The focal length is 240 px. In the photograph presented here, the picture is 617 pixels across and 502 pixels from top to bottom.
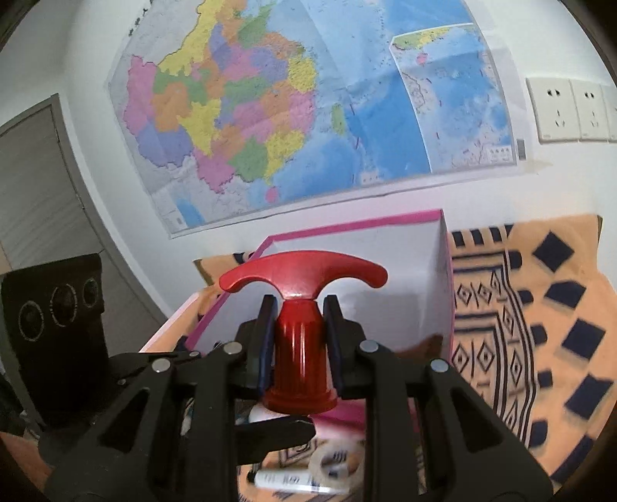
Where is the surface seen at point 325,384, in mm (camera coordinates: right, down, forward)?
(11, 61, 89)

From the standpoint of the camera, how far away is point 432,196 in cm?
29.2

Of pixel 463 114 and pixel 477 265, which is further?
pixel 477 265

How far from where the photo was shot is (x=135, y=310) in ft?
3.85

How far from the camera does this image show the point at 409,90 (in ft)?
0.74

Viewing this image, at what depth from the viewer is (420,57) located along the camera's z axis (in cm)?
19.2

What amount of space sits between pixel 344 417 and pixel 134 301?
57.66 inches

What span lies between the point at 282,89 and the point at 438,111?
222mm

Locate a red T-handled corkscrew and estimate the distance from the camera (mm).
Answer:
(302, 328), 97 mm

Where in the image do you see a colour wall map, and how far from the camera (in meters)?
[305, 112], 0.309 meters

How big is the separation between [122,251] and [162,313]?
0.48m

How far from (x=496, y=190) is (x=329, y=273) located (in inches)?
11.53

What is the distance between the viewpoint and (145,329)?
119.7 cm

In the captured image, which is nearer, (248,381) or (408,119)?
(248,381)

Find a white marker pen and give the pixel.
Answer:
(293, 481)

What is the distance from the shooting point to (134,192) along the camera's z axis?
0.73 m

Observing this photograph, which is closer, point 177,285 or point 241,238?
point 241,238

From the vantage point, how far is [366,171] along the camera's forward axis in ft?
1.05

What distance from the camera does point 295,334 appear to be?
3.77 inches

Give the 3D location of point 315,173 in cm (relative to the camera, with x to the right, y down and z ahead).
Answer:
(2.5, -10.8, 36.2)
